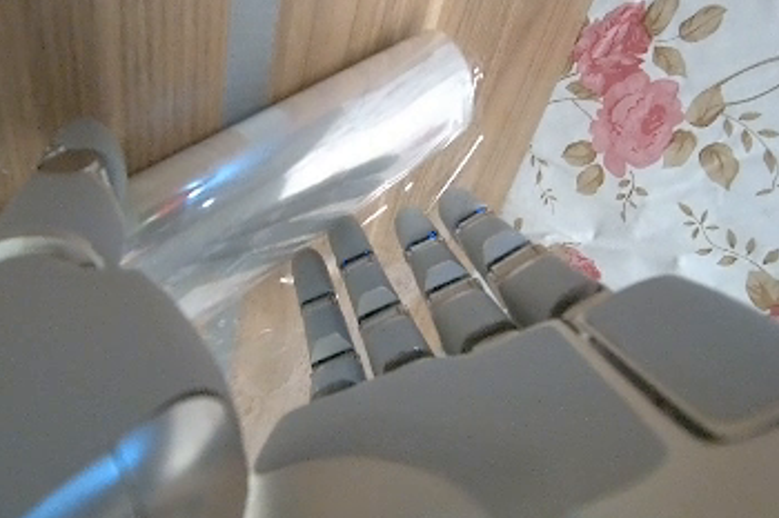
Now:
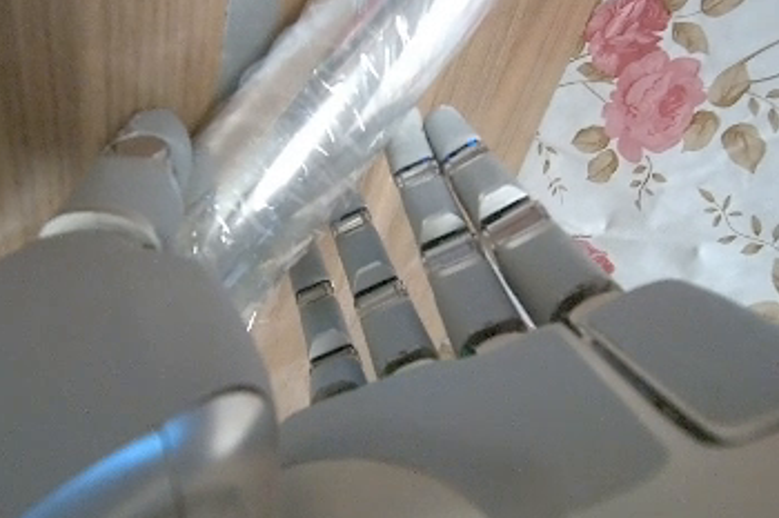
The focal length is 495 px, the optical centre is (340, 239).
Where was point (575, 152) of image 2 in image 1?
[565, 165]
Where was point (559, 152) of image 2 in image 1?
[550, 164]
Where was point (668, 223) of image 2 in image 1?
[651, 234]
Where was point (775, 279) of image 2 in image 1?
[749, 289]
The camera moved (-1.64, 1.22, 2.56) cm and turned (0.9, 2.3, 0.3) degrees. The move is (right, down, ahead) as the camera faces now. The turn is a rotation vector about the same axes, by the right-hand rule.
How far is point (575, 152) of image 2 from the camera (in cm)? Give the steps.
Same point in image 1: (565, 165)
Lens distortion: small
Without the rotation = (565, 165) rotated by (-0.9, -2.3, -0.3) degrees = (541, 173)
Shift in x = 541 − 575 = -34 px
Pixels from centre = 541 − 340 = 201 px
Depth = (focal length × move right − pixels from centre × move ahead) ÷ shift = (495 × (-1.64) − 201 × 2.56) ÷ (-34) = (-811.8 − 514.56) ÷ (-34) = -1326.36 ÷ (-34) = 39.0 cm
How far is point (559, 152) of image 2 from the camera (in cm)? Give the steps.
Same point in image 1: (550, 164)
Lens distortion: small
Without the rotation = (550, 164) rotated by (-0.9, -2.3, -0.3) degrees = (526, 172)
Shift in x = 526 − 559 = -33 px
Pixels from centre = 526 − 340 = 186 px
Depth = (focal length × move right − pixels from centre × move ahead) ÷ shift = (495 × (-1.64) − 186 × 2.56) ÷ (-33) = (-811.8 − 476.16) ÷ (-33) = -1287.96 ÷ (-33) = 39.0 cm
